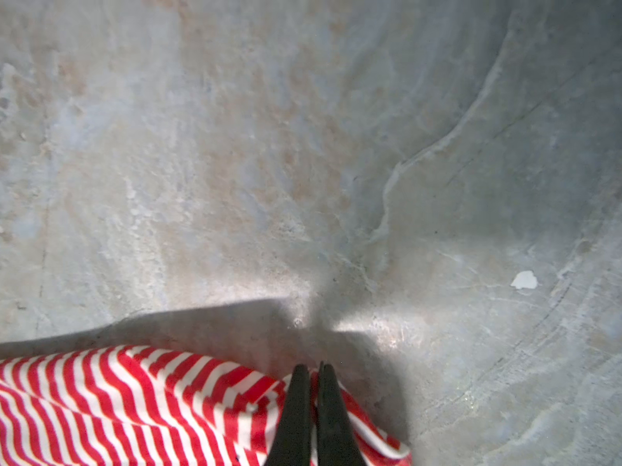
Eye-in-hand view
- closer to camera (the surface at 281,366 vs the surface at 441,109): The surface at 441,109.
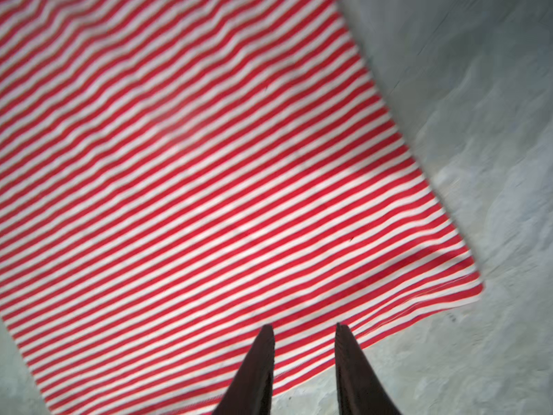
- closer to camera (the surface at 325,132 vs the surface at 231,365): The surface at 325,132.
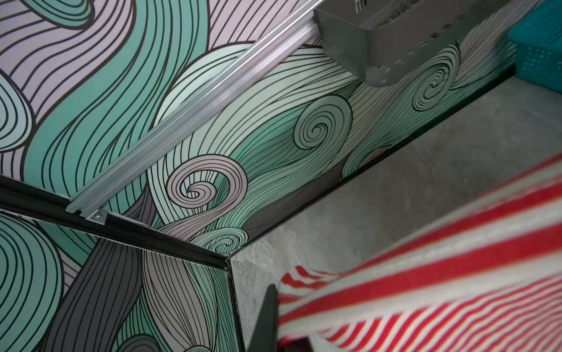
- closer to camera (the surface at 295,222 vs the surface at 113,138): The surface at 113,138.
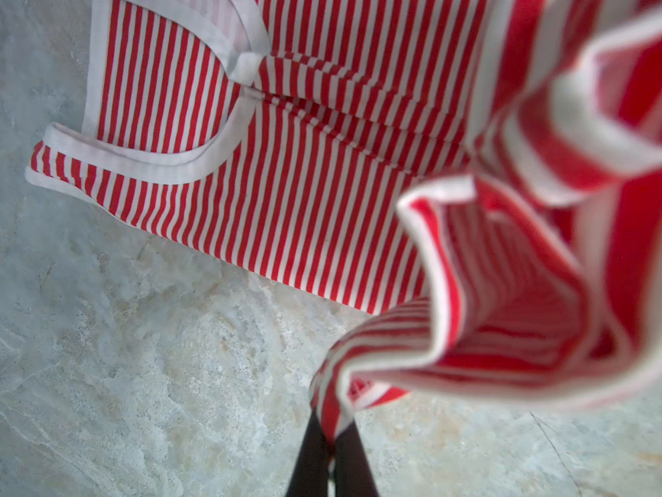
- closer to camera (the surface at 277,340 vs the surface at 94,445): The surface at 277,340.
